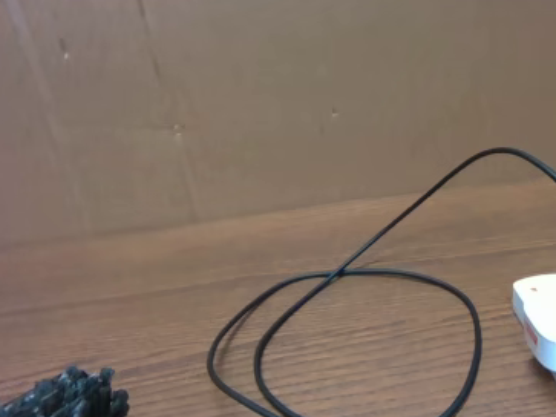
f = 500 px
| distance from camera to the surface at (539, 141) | 22.9 inches. |
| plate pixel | No plate visible. |
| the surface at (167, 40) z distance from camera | 23.0 inches. |
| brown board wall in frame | Yes. |
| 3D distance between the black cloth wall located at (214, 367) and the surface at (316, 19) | Can't see any black cloth wall. |
